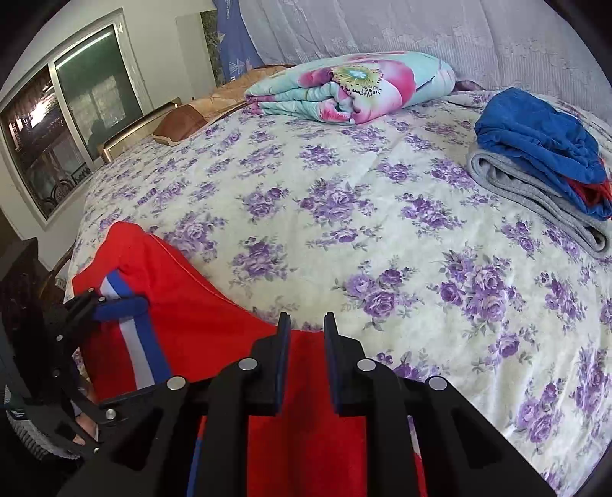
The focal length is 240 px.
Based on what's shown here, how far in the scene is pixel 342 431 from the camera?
96mm

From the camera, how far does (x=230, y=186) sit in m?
0.27

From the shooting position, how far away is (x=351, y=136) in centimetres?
31.2

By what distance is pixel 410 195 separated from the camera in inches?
8.66

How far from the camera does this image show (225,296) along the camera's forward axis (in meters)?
0.18

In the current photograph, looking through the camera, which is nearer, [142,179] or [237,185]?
[237,185]

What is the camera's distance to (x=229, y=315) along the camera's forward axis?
0.505ft

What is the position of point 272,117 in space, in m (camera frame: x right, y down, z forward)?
(-0.079, -0.322, 0.456)

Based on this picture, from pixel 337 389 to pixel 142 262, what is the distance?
7.35 inches

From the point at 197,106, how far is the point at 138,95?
1.16 meters

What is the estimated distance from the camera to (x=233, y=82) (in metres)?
0.65

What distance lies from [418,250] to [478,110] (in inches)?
19.14

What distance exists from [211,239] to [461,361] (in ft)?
0.78

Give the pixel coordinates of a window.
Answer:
(65,126)

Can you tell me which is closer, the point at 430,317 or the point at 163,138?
the point at 430,317

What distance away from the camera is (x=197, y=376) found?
0.431 feet

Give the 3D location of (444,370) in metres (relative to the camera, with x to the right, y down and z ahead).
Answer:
(0.082, 0.066, 0.113)

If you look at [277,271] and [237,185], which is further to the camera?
[237,185]
